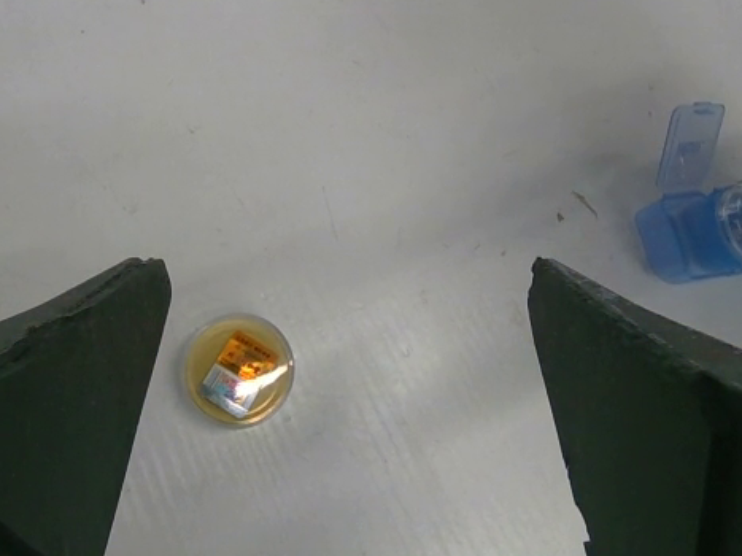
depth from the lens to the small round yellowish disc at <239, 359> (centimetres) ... 21.4
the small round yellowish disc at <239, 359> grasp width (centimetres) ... 3.7
